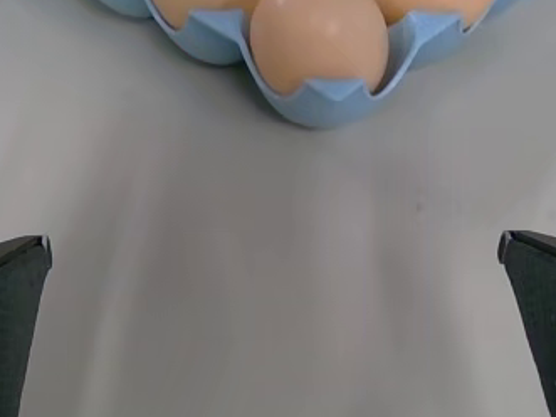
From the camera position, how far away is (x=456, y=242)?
0.183m

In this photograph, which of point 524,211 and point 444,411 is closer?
point 444,411

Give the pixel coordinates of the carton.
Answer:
(306, 101)

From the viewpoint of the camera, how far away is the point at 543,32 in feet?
0.850

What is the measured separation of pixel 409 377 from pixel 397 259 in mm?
36

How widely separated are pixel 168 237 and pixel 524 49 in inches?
6.11

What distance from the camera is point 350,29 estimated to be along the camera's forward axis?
18.8cm

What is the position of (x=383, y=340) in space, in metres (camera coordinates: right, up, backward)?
(0.025, -0.032, -0.161)

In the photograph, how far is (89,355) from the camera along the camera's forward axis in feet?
0.513

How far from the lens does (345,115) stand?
20.2cm

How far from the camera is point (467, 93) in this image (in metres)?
0.232

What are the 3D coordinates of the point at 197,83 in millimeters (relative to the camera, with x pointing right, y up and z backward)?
(-29, 45, -237)

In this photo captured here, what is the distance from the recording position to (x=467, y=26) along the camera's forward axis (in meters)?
0.221

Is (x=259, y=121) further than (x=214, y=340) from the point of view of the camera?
Yes

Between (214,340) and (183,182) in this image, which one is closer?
(214,340)

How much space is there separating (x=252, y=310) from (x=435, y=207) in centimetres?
6.3

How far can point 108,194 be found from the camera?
7.71 inches
